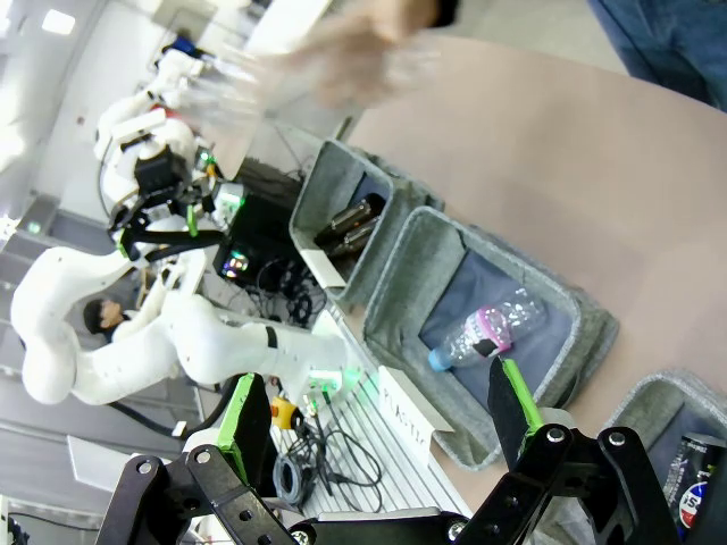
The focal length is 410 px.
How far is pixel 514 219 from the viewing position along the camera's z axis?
0.554 meters

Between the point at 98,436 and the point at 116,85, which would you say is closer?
the point at 98,436

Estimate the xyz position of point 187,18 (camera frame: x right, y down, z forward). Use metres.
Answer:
(-2.332, -3.492, 4.373)

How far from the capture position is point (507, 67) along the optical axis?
2.045 ft

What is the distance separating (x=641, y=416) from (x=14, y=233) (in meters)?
5.865

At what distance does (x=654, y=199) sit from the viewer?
39.5 cm

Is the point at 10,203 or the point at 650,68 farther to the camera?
the point at 10,203

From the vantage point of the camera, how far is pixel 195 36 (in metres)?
4.560

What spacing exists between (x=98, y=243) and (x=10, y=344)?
2.347 metres

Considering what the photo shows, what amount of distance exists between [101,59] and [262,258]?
4.397 meters

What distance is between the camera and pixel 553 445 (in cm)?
9.5

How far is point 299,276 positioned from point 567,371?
228.3cm

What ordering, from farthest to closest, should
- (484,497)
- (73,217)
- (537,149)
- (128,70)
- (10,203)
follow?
(73,217)
(128,70)
(10,203)
(537,149)
(484,497)

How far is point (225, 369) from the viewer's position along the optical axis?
0.781 metres

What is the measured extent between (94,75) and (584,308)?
6050 millimetres

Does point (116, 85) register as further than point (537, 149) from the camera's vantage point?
Yes

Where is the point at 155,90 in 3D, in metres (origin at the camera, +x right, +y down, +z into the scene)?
(-0.940, -0.863, 1.566)

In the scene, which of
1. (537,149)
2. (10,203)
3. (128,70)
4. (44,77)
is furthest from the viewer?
(128,70)

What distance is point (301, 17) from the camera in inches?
65.16

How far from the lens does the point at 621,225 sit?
0.426 metres

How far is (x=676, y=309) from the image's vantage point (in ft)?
1.159

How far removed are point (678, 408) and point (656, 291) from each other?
0.131 meters

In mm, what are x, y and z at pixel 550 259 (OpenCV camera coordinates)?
(239, -29, 495)
